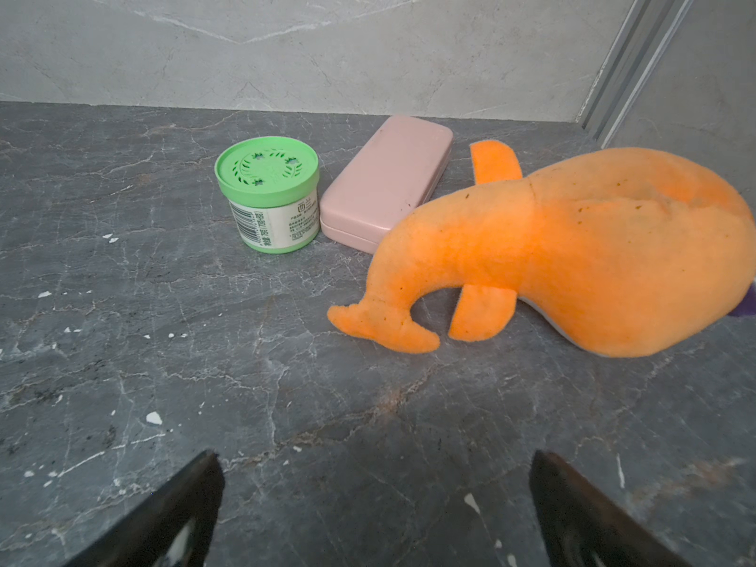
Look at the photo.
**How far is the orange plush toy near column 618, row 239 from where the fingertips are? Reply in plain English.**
The Euclidean distance from the gripper fingertips to the orange plush toy near column 618, row 239 is 149 millimeters.

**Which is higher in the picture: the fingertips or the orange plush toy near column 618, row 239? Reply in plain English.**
In the picture, the orange plush toy near column 618, row 239 appears higher than the fingertips.

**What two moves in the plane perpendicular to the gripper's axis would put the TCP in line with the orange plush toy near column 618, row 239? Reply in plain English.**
To line the gripper up with the orange plush toy near column 618, row 239 in its own frame, it should move 115 millimeters to the right and 37 millimeters up.

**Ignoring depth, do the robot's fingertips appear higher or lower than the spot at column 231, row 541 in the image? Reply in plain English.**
In the image, the robot's fingertips appear higher than the spot at column 231, row 541.

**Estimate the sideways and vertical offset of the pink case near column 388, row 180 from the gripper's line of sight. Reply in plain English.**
In the plane at right angles to the fingers, the tool must move to align with the pink case near column 388, row 180 by 2 millimeters to the right and 45 millimeters up.

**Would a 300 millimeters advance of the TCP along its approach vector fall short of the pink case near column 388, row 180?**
No

